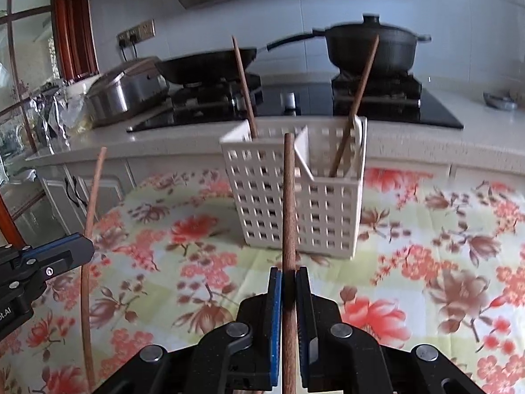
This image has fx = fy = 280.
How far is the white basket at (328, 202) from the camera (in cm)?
30.3
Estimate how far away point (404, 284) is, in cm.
27.8
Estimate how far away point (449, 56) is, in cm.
72.5
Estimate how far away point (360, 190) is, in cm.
26.8
